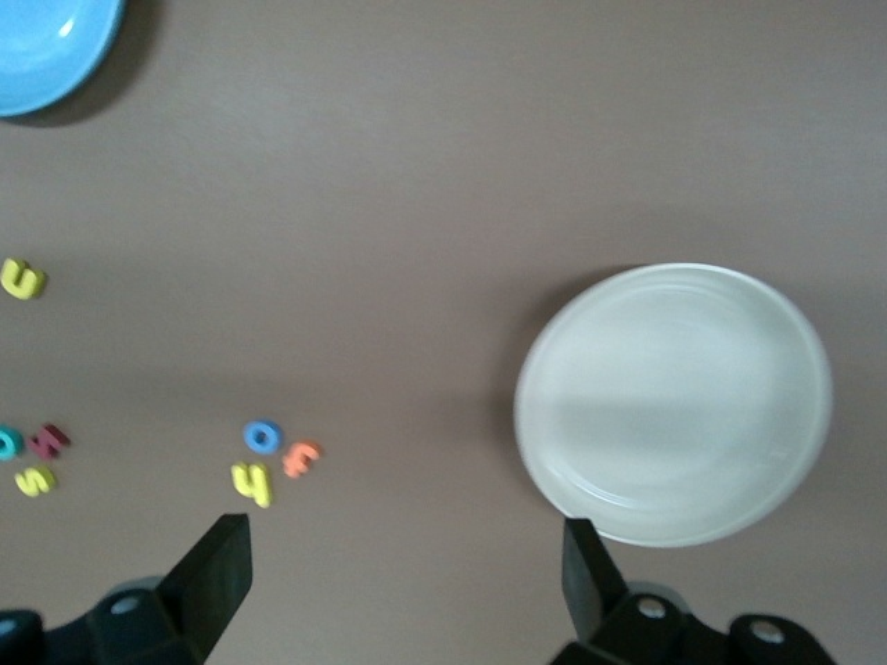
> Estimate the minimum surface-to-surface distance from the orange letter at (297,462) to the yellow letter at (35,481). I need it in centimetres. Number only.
19.5
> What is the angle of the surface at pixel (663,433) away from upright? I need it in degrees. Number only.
89
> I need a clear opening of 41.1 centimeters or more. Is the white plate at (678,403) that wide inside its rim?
no
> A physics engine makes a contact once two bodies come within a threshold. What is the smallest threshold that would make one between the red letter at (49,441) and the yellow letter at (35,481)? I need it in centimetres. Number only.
1.3
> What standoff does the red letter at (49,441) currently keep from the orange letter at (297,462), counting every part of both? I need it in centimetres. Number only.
17.7
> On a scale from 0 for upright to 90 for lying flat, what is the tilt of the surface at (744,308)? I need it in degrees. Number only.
61
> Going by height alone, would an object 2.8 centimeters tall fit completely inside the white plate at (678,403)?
no
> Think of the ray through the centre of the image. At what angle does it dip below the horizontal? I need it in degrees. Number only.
76
